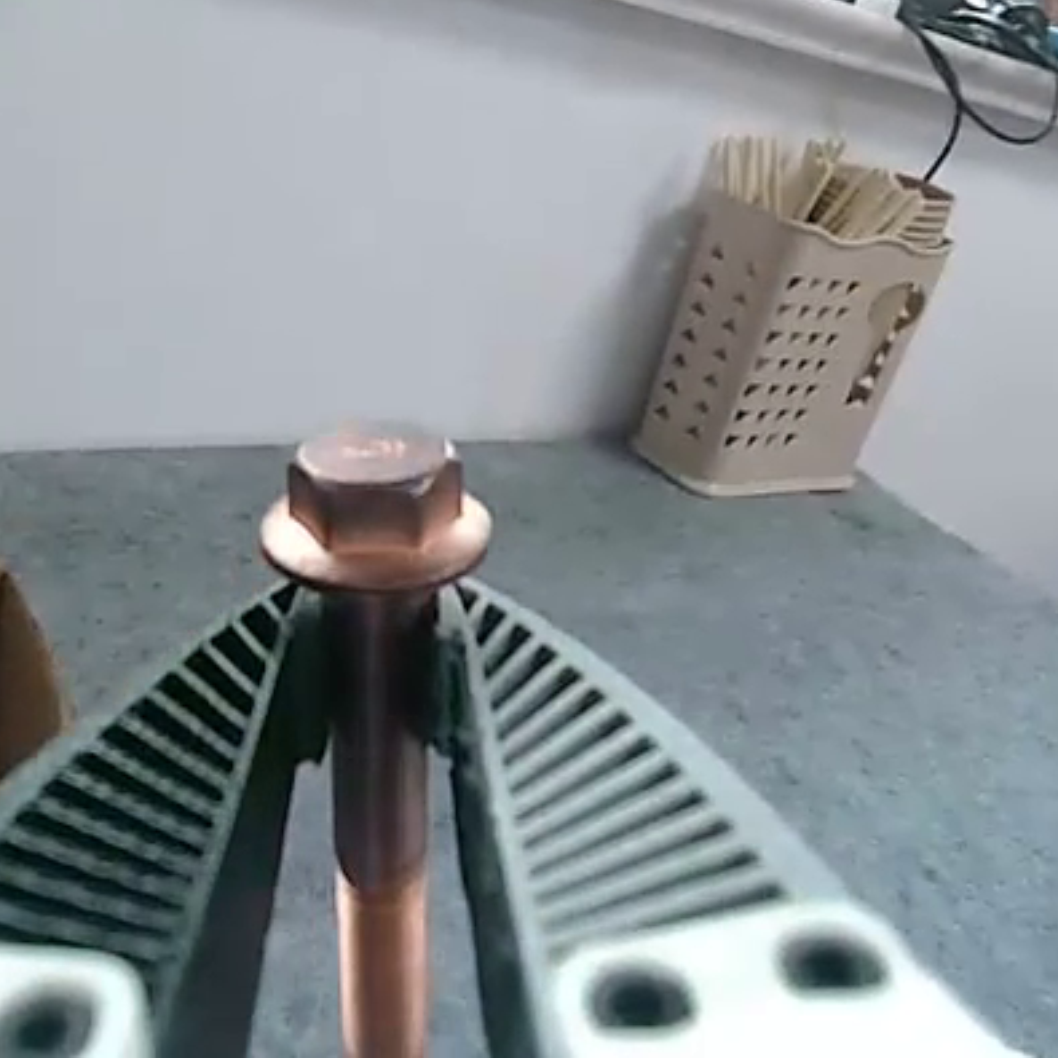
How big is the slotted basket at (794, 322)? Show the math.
Real size ~ 15.7 cm
Opposite edges: (746, 495), (825, 233)
Apparent size = sqrt((825 - 746)**2 + (495 - 233)**2) = 274 px
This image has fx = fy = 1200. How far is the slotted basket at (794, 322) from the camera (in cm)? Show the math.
Distance = focal length * real size / apparent size = 1200 * 15.7 / 274 = 68.8 cm
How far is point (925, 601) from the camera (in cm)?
63.7
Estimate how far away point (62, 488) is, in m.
0.498
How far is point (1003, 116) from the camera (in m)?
0.810
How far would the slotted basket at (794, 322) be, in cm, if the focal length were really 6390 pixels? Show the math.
Distance = focal length * real size / apparent size = 6390 * 15.7 / 274 = 366.1 cm
